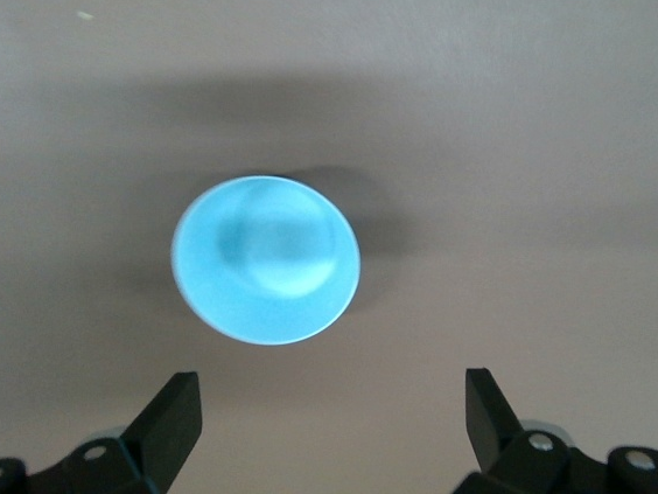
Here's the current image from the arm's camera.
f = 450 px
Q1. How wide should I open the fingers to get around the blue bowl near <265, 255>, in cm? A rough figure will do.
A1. It's about 13 cm across.

